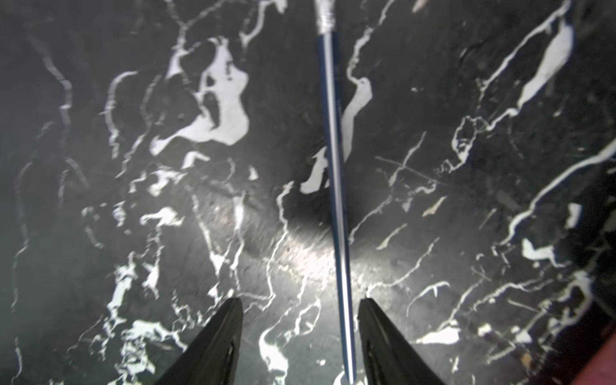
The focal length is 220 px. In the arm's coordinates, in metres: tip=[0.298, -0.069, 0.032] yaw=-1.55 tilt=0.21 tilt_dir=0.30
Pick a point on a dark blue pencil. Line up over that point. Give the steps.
Dark blue pencil: at (335, 174)
Spot straight below the gripper: (304, 279)
Offset right in the picture ~ 0.014 m
Offset up in the picture ~ 0.054 m
Picture right, in the arm's axes = (cos(yaw), sin(yaw)) = (cos(-1.55), sin(-1.55)) = (0.021, -1.000)
Picture up, in the arm's axes = (-sin(yaw), cos(yaw)) = (1.000, 0.021)
Move = offset right * picture right + offset up * picture up = 0.014 * (0.021, -1.000) + 0.054 * (1.000, 0.021) = (0.054, -0.013) m
New position = tip + move = (0.298, -0.069) + (0.054, -0.013) = (0.352, -0.082) m
Distance to move = sqrt(0.054**2 + (-0.013)**2) = 0.056 m
Lined up to begin with (within 0.02 m)? 0.056 >= 0.02, so no
